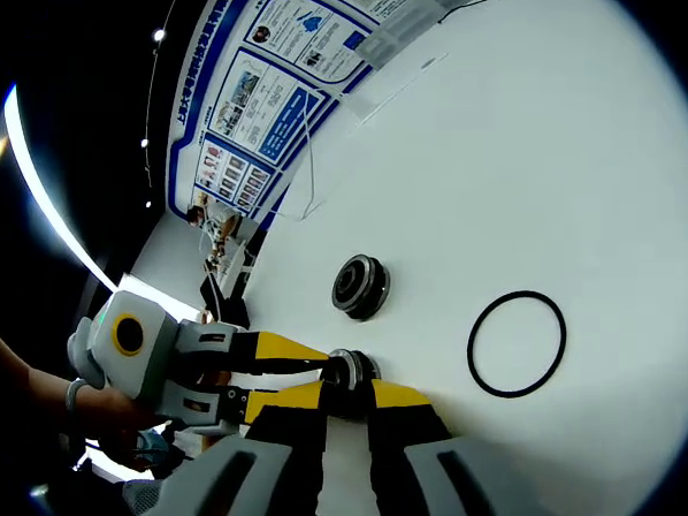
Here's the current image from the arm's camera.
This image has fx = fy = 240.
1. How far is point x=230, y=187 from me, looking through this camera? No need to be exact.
125 inches
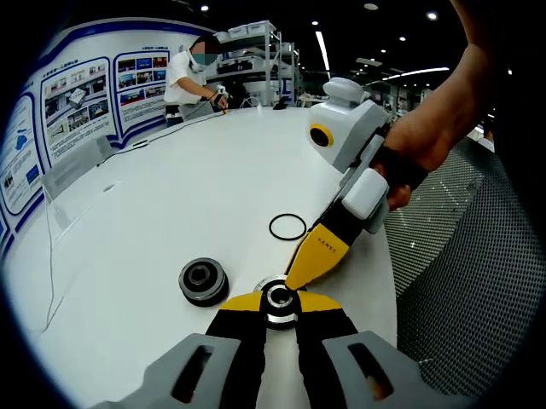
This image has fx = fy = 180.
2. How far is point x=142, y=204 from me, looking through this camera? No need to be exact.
10 inches
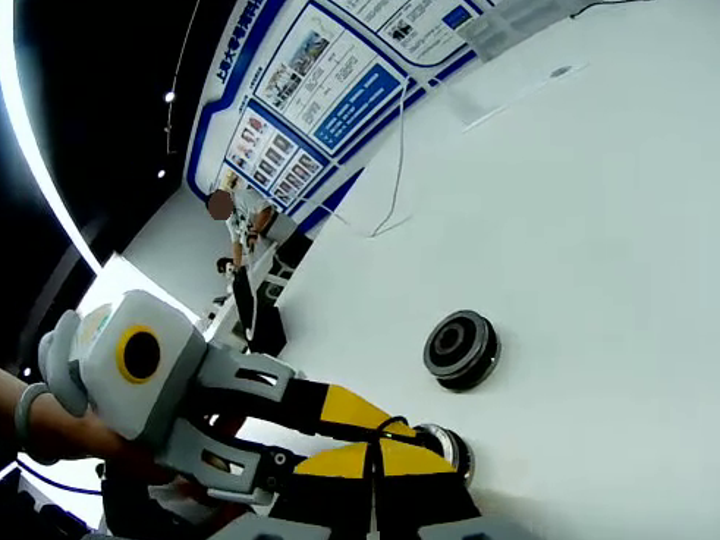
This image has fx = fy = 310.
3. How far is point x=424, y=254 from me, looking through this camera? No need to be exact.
12 inches
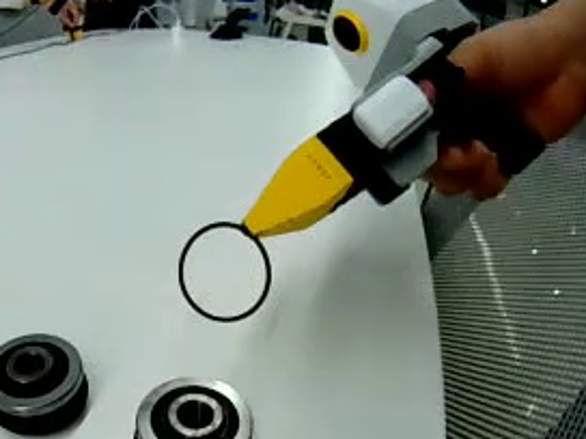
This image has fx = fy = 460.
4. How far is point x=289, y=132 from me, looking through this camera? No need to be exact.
21 inches
